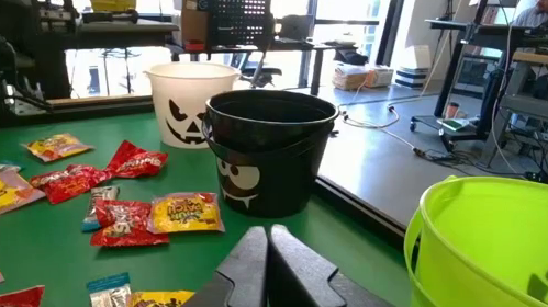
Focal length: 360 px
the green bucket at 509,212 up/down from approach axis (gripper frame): down by 2 inches
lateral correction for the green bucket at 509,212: right
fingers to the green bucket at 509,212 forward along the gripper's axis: 5 inches
